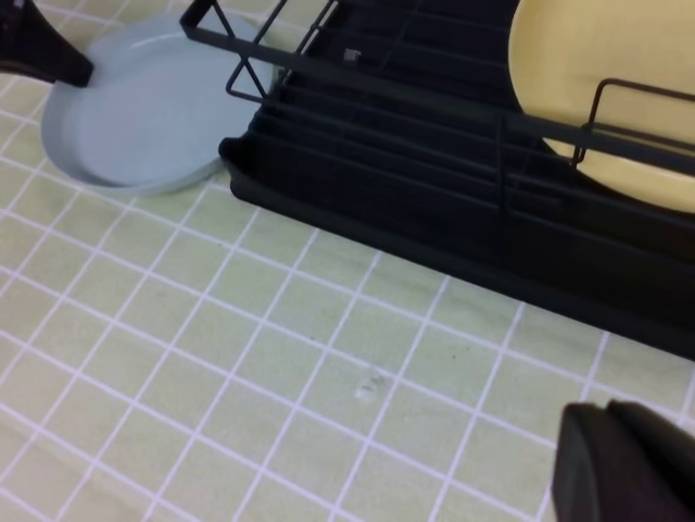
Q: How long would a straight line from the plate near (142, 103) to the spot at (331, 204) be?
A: 0.20m
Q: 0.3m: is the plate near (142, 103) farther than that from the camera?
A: Yep
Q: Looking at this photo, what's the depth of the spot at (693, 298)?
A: 0.39m
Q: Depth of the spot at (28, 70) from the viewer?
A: 0.54m
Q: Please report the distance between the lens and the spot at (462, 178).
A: 0.46m
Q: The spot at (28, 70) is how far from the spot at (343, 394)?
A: 0.37m
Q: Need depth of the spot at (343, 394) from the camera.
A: 0.42m
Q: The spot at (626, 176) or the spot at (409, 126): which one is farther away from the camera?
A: The spot at (409, 126)
